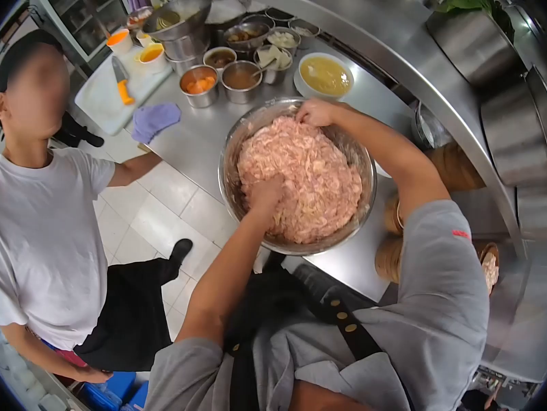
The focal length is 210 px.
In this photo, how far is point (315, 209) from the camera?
49.4cm

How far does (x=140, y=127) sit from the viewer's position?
521mm

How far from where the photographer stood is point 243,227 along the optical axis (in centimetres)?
37.6

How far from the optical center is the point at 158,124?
544mm

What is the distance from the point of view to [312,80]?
1.861 ft

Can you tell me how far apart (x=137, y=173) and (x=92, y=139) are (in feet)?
4.325

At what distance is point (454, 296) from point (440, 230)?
0.088 meters

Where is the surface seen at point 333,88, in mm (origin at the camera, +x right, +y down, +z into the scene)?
(190, -372, 583)

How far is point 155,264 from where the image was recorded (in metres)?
0.836

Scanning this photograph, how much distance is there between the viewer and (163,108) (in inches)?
21.38

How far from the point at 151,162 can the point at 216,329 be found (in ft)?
2.083

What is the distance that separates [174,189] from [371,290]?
52.53 inches

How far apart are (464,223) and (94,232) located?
70.8cm

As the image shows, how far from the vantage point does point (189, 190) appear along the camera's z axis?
1.403m

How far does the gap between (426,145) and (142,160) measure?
1.021 m

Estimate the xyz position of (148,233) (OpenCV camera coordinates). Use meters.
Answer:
(-0.874, 0.203, 1.291)

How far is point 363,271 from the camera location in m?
0.638

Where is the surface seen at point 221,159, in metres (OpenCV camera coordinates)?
(-0.118, -0.105, 0.463)
